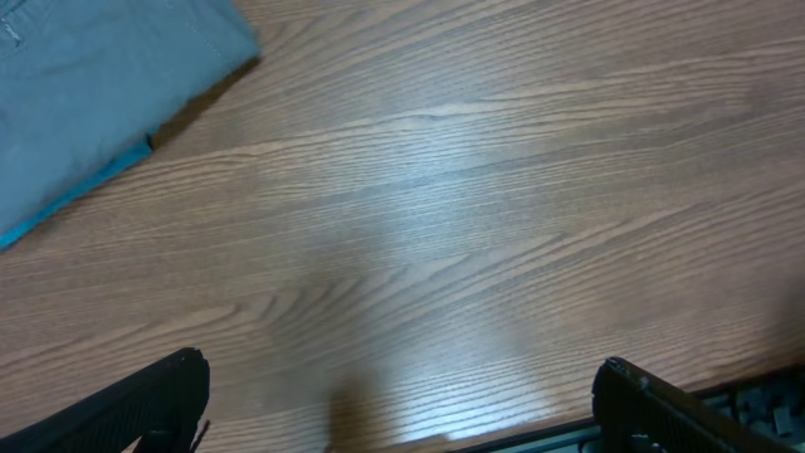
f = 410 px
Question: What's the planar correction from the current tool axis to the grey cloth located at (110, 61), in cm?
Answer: 25.5 to the left, 4.7 up

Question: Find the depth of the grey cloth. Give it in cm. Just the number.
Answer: 35.1

